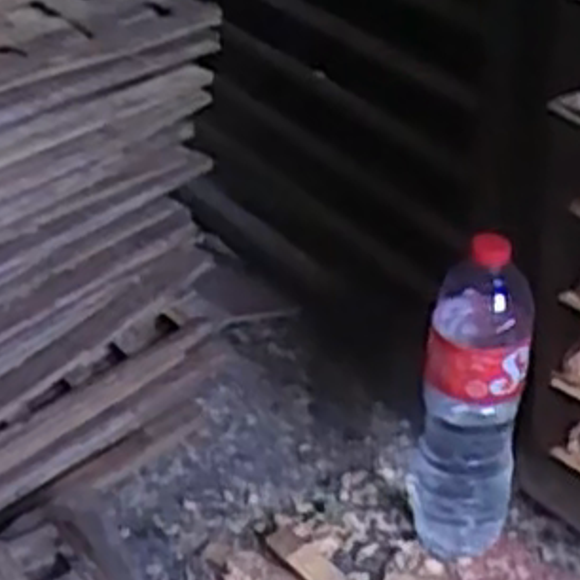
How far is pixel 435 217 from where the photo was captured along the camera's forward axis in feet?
4.466

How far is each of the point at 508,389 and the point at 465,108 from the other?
1.201ft

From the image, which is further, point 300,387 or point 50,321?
point 300,387

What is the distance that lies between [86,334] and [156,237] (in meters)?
0.120

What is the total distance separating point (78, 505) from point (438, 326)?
0.366 meters

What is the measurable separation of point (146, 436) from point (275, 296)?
267 millimetres

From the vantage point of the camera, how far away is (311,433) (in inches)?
50.17

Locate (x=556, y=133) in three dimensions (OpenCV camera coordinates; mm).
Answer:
(241, -142, 1124)

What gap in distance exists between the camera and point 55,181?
1.117m

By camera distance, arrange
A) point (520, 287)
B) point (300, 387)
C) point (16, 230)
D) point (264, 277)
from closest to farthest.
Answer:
point (520, 287)
point (16, 230)
point (300, 387)
point (264, 277)

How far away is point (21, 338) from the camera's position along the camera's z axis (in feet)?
3.748

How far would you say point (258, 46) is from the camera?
1.524 meters

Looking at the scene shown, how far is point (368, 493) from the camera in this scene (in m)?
1.200

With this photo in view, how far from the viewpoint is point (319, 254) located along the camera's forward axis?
5.160 feet

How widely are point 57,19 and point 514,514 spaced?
2.102 ft

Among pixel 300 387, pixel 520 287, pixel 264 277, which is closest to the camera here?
pixel 520 287

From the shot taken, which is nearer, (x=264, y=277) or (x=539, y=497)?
(x=539, y=497)

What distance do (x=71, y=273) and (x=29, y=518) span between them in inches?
9.28

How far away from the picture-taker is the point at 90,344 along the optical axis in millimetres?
1202

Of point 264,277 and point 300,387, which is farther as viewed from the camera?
point 264,277

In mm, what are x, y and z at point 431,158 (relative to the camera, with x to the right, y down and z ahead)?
(154, -144, 1344)

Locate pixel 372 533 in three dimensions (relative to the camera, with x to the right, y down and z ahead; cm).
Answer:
(7.7, 22.9, 115.2)

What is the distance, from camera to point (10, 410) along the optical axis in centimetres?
114.1
